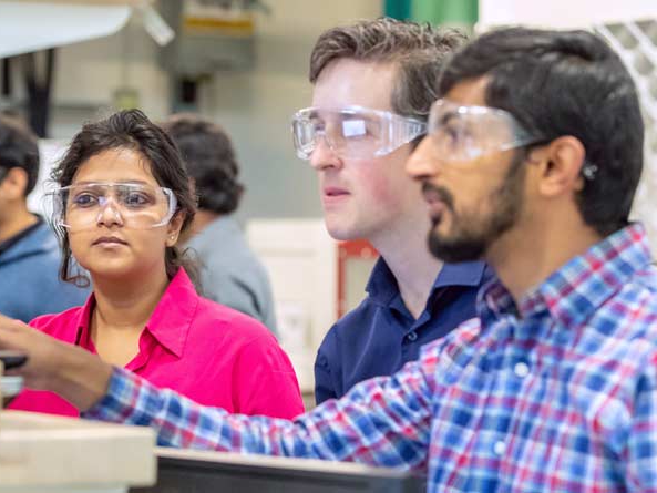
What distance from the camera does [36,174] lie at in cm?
393

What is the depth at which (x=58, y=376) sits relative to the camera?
1.29 m

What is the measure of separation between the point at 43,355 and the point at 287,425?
36 cm

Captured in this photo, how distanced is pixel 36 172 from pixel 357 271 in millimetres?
2400

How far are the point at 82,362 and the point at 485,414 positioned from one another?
0.41 meters

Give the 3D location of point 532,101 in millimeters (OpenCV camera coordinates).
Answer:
(199, -142, 1297)

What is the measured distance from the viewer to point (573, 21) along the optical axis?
4.68 meters

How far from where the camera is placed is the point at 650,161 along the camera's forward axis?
4559 millimetres

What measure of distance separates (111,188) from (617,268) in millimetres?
1044

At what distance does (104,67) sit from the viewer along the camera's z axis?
723 cm

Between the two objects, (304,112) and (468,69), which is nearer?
(468,69)

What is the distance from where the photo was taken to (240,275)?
324 centimetres

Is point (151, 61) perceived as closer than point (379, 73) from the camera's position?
No

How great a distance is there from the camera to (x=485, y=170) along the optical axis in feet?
4.26

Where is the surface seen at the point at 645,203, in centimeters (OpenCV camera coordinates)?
(109, -15, 459)

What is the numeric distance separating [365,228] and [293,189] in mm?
5493

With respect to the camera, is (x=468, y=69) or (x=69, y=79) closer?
(x=468, y=69)

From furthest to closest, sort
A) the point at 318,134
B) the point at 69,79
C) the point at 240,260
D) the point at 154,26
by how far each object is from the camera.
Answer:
1. the point at 69,79
2. the point at 154,26
3. the point at 240,260
4. the point at 318,134

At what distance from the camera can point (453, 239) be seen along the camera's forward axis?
1305 millimetres

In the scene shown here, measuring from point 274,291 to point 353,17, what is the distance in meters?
1.64

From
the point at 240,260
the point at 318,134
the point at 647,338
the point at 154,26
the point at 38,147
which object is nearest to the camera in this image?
the point at 647,338

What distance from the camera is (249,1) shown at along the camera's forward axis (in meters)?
6.84

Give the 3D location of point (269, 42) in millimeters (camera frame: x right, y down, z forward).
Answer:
(-322, -1117, 7231)
